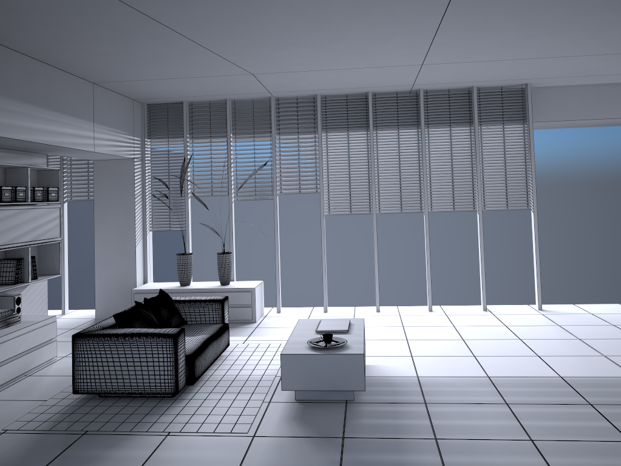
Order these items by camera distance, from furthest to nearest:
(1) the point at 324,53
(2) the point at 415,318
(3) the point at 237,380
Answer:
(2) the point at 415,318 > (1) the point at 324,53 > (3) the point at 237,380

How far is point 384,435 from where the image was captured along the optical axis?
373cm

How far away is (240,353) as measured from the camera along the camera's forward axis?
18.8 ft

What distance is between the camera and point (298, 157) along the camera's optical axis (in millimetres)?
7606

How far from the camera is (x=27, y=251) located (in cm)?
567

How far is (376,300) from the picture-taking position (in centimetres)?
751

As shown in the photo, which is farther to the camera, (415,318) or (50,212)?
(415,318)

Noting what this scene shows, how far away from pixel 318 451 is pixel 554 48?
447 cm

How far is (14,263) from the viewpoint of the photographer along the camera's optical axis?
5.56 meters

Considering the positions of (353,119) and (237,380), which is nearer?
(237,380)

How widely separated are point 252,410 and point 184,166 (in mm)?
4024

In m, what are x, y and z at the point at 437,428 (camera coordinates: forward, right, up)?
(3.81, 0.87, -1.32)

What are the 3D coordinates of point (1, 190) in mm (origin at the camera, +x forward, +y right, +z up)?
(5206, -3016, 416)

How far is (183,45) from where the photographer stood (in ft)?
15.9

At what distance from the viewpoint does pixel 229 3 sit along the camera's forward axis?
12.5 ft

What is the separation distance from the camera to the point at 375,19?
14.1 feet

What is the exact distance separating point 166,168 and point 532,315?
5.41 metres

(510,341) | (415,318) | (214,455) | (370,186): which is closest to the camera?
(214,455)

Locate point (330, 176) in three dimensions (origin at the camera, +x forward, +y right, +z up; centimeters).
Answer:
(758, 29, 81)

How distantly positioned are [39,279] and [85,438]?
263 centimetres

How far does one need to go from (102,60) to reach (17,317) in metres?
2.68

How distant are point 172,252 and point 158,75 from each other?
1405 cm
